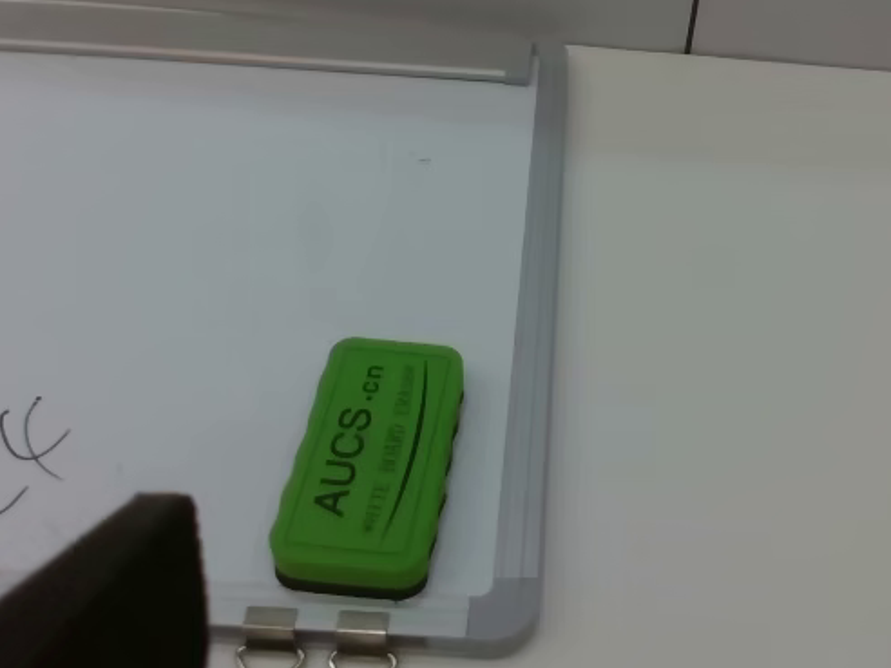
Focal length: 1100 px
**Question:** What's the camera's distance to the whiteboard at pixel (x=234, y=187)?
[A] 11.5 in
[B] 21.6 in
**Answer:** B

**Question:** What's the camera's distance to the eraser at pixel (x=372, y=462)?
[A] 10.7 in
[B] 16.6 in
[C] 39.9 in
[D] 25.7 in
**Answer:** B

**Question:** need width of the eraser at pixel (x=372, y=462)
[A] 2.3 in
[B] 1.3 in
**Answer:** A

